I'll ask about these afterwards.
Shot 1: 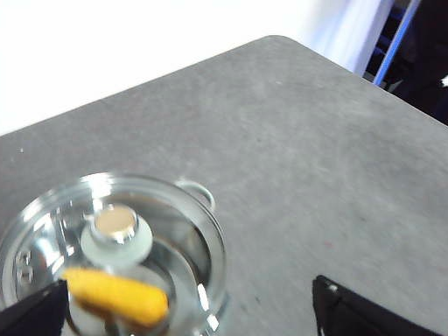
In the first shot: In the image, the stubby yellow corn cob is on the left.
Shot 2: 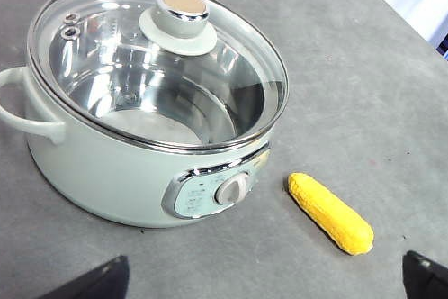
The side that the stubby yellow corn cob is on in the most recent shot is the right.
